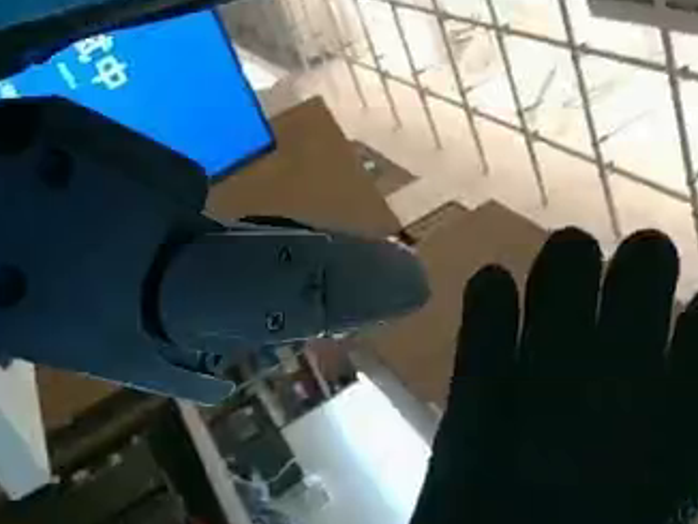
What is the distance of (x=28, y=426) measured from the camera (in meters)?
1.103

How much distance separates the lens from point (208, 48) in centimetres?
110.2

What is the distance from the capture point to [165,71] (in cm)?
109.3

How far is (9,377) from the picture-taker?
1.135 m

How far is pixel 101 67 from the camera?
3.451 feet
